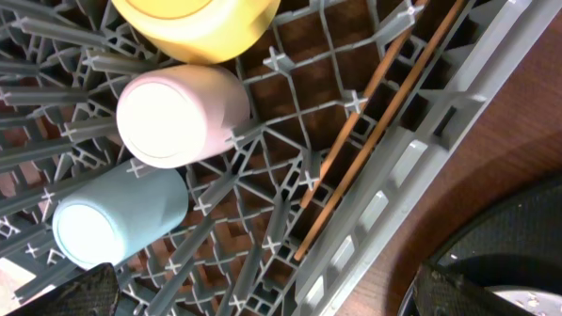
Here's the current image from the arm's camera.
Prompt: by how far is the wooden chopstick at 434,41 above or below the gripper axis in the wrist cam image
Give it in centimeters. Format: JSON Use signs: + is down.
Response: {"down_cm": -6.1}

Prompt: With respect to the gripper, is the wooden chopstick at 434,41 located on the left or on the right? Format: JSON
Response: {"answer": "right"}

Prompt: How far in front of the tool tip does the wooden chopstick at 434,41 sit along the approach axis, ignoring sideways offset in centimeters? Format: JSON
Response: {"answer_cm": 12.6}

